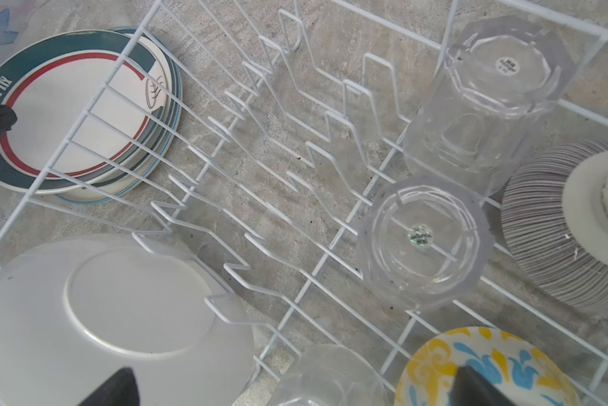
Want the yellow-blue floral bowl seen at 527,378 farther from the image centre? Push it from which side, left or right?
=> Left
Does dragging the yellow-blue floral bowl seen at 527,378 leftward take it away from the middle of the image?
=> No
